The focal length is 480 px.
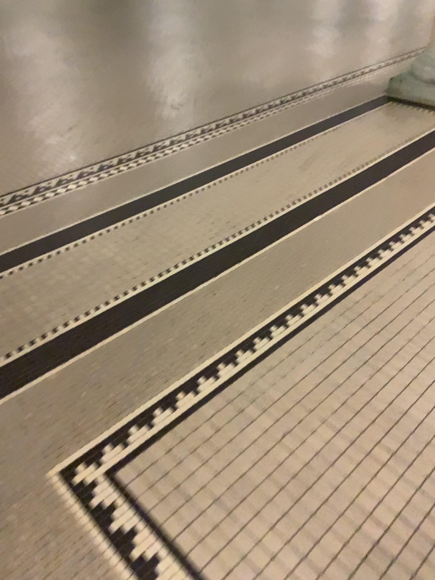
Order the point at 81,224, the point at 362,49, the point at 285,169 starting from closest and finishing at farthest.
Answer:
the point at 81,224 < the point at 285,169 < the point at 362,49

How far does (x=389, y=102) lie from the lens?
3.47 metres

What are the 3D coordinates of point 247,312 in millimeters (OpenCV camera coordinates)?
(104, 99, 1650)

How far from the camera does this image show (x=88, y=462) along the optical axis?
121cm

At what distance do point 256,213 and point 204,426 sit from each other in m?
1.18

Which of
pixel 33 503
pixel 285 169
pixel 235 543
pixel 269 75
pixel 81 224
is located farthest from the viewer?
pixel 269 75

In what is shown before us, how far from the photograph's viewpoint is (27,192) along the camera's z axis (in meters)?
2.45

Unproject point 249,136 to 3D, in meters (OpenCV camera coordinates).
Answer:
(0.20, -0.92, 3.00)

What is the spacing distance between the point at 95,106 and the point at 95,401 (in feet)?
9.23

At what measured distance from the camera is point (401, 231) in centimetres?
203

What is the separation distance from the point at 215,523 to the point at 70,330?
0.81m

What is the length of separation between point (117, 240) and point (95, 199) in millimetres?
431

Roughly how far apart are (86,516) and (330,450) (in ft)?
1.99

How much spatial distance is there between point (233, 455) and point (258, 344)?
1.32ft

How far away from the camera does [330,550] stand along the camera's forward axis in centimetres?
102

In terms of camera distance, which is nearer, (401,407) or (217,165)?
(401,407)

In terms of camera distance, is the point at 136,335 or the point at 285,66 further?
the point at 285,66

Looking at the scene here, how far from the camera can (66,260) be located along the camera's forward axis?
6.33 ft

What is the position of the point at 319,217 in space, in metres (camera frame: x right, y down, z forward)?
(0.46, -0.30, 2.17)

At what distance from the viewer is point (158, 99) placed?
3.67m

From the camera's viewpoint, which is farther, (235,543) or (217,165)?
(217,165)

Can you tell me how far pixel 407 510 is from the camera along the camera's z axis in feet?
3.59

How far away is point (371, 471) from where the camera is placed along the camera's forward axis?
1166 millimetres
